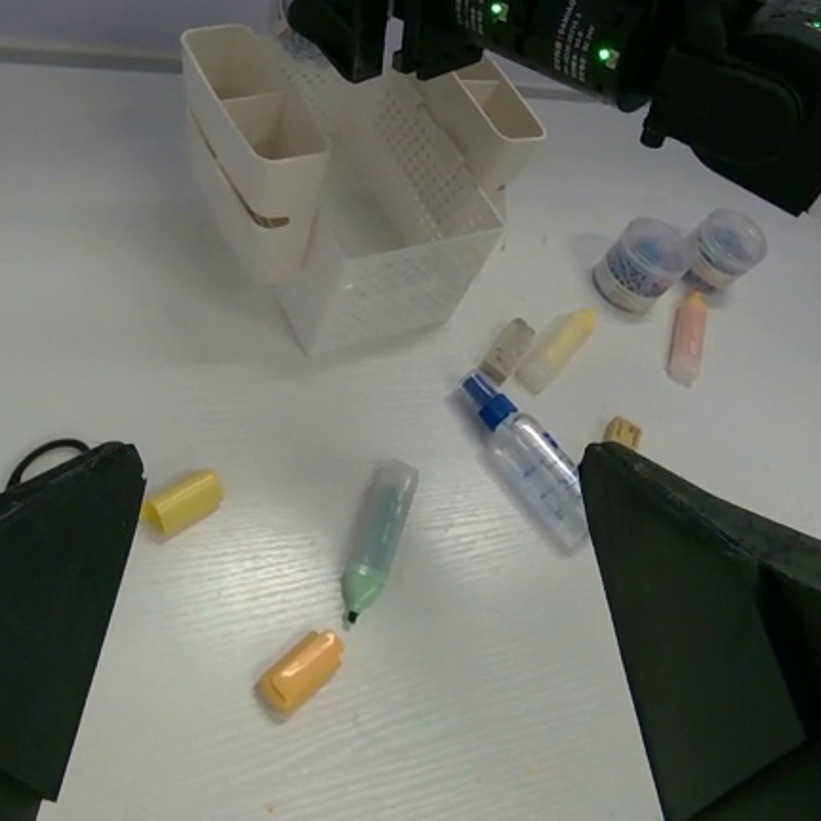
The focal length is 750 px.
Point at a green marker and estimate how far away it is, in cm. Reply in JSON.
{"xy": [380, 532], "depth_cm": 43.4}
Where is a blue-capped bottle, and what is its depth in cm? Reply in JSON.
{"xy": [530, 456], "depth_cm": 48.2}
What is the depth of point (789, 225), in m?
0.756
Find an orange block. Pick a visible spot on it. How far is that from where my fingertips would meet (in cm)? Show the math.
Where the fingertips would meet: at (358, 456), depth ≈ 14.9 cm
Orange block: at (301, 671), depth ≈ 37.4 cm
Forward = object depth - fingertip depth = 37.4 - 14.9 = 22.5 cm
Right of the fingertips ≈ -3.8 cm
Down from the fingertips ≈ 13.3 cm
Distance = sqrt(forward^2 + right^2 + down^2) = sqrt(22.5^2 + (-3.8)^2 + 13.3^2) = 26.4 cm
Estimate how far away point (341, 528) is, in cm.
43.8
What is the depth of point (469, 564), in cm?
45.0
